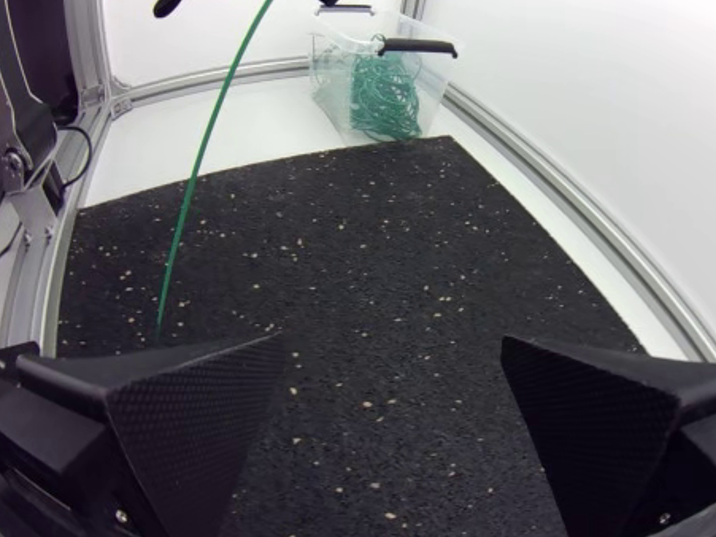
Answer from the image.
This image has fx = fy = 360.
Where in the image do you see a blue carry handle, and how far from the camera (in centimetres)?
This image doesn't seem to have a blue carry handle in it.
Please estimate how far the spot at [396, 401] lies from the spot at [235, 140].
About 45.6cm
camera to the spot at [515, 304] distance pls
About 34.4cm
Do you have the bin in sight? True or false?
True
